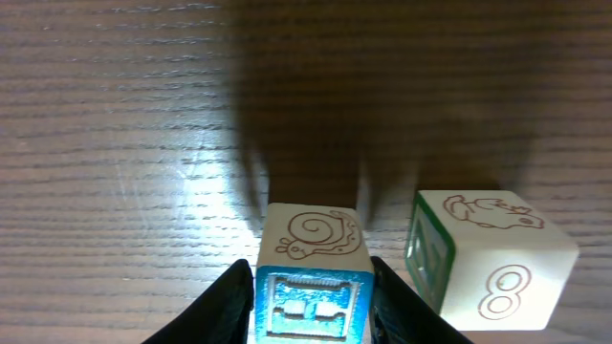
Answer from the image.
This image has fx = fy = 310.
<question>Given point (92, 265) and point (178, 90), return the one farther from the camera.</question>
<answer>point (92, 265)</answer>
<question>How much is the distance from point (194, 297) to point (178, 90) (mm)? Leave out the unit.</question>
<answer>79</answer>
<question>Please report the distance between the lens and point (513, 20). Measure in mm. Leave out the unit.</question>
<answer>81</answer>
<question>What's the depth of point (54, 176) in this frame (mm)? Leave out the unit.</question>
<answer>99</answer>
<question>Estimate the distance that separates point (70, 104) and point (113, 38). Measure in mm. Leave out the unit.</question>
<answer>24</answer>
